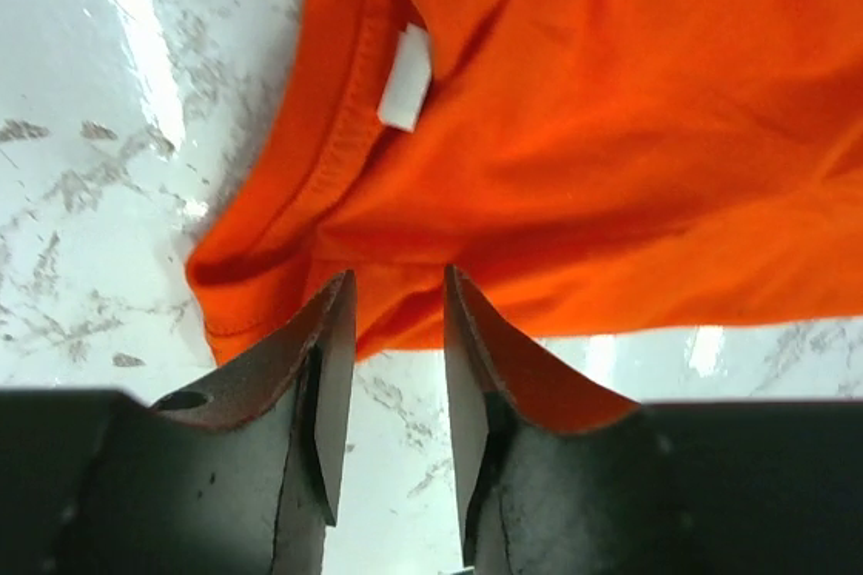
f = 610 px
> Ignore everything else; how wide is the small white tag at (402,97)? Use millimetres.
around 11mm
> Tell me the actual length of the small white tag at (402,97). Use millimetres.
around 26mm
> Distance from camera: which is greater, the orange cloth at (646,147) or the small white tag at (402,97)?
the orange cloth
